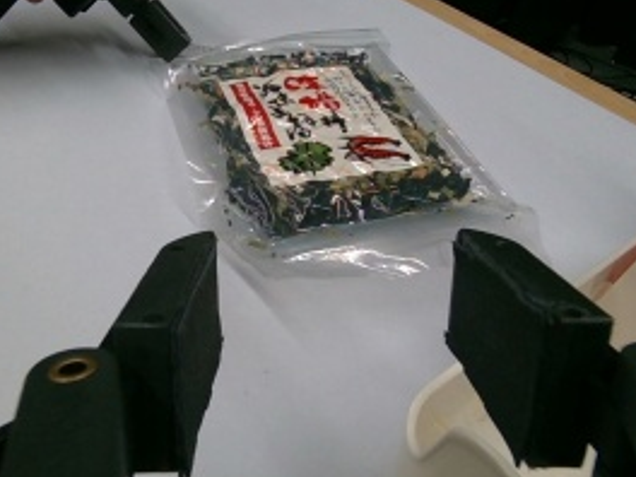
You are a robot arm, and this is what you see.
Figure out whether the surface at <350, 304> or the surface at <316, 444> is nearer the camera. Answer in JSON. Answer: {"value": "surface at <316, 444>"}
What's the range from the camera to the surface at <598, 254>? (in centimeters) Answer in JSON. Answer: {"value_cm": 30.6}
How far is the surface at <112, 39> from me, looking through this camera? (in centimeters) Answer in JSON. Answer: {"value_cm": 41.1}
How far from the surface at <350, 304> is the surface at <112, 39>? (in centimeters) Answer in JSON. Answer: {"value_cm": 30.4}
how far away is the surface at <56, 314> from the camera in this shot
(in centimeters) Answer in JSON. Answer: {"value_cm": 23.9}
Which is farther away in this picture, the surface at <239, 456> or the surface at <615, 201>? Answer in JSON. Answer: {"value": "surface at <615, 201>"}
